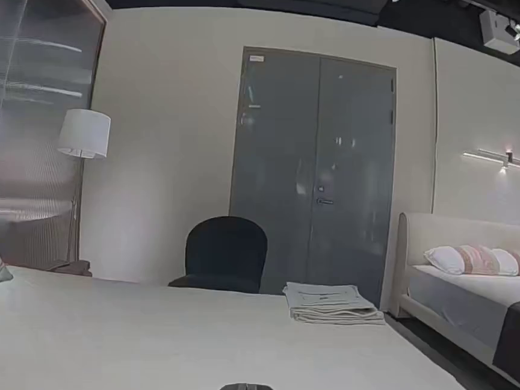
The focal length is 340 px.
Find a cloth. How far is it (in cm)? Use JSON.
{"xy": [310, 301], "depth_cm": 116.0}
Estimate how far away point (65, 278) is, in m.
1.257
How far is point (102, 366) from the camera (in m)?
0.617
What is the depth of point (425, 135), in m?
2.866
